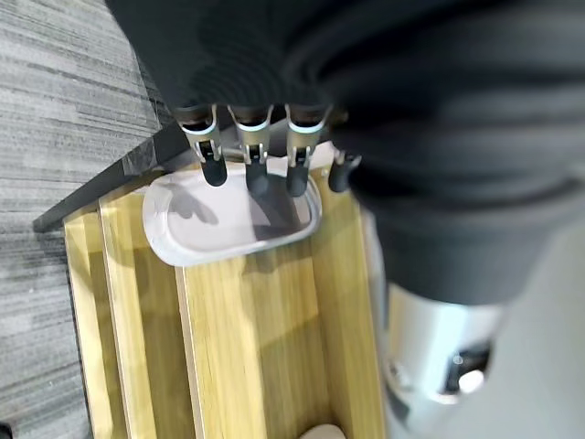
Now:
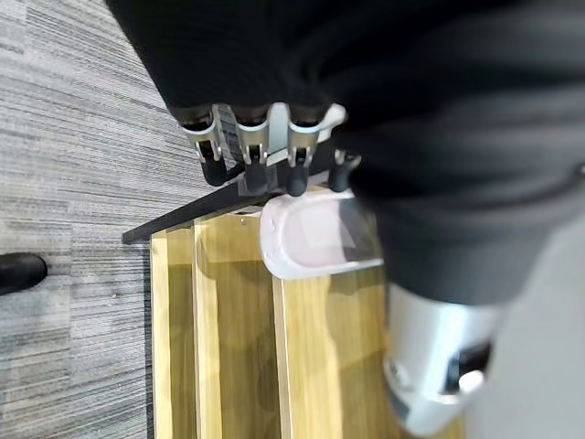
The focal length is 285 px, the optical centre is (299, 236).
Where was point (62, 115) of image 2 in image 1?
out of view
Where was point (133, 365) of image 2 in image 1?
[65, 361]
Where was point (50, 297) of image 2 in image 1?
out of view
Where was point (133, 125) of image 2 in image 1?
[34, 94]
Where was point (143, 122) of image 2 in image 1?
[46, 90]
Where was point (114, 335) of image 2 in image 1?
[37, 332]
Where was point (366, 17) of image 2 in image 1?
on the gripper
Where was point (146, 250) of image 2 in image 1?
[62, 237]
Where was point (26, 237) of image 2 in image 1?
out of view
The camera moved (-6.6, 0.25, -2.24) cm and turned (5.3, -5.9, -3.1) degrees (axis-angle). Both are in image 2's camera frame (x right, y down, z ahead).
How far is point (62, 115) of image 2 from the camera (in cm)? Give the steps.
Match in image 1: out of view, so can't triangulate
Depth ≈ 54.6 cm
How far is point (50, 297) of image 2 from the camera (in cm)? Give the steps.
Match in image 1: out of view, so can't triangulate
Depth ≈ 51.0 cm
